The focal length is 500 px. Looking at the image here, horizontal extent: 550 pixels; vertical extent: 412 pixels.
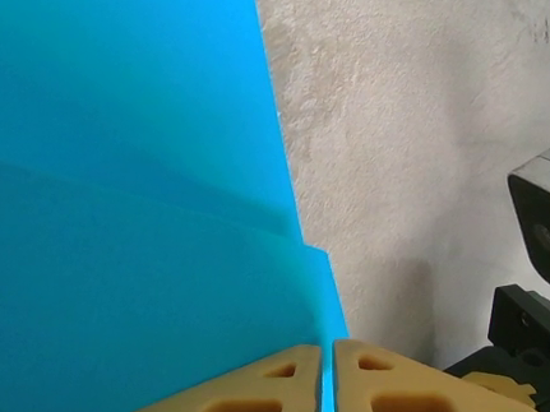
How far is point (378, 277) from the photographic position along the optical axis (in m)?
0.137

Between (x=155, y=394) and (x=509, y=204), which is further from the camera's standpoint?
(x=509, y=204)

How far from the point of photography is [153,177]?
0.245 ft

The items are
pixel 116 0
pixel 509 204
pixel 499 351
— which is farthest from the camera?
pixel 509 204

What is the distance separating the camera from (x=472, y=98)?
16.4cm

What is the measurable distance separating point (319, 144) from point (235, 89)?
0.098 feet

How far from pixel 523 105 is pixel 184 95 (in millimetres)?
182

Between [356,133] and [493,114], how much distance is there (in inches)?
3.62

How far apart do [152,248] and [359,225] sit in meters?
0.063

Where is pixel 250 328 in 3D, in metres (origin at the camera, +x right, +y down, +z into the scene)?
(-0.004, 0.021, 0.087)

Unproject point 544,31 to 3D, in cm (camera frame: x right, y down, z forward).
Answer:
(12.2, -7.9, 21.1)

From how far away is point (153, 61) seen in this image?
0.071m

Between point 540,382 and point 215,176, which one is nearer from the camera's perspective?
point 215,176

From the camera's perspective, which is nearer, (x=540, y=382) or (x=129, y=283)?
(x=129, y=283)

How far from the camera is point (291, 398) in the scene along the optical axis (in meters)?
0.071

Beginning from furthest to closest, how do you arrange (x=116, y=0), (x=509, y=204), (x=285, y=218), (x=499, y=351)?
(x=509, y=204) > (x=499, y=351) > (x=285, y=218) > (x=116, y=0)

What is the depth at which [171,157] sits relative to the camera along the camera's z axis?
0.076 meters

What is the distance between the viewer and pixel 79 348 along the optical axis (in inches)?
2.69

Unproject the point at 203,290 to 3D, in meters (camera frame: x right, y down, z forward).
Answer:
(-0.011, 0.013, 0.081)

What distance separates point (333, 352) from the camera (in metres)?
0.085

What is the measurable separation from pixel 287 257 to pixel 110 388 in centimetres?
3.7

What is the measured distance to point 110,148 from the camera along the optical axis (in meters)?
0.069

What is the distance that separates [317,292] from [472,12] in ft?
0.363
